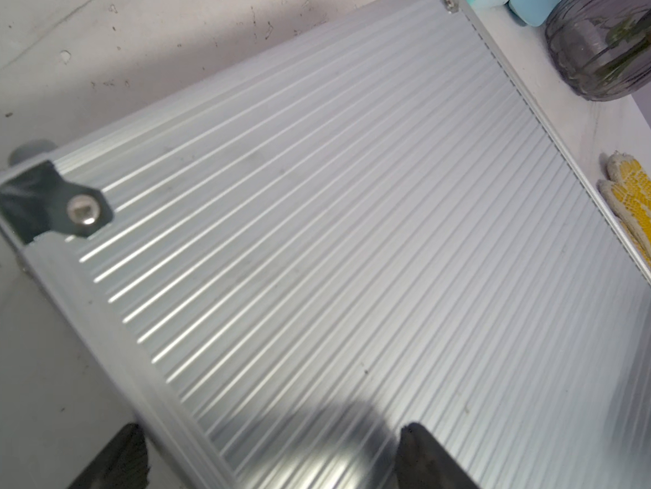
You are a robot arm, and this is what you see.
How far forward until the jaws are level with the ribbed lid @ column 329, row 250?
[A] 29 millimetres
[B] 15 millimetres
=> A
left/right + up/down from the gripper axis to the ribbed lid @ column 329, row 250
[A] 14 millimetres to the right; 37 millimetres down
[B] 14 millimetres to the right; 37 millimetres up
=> B
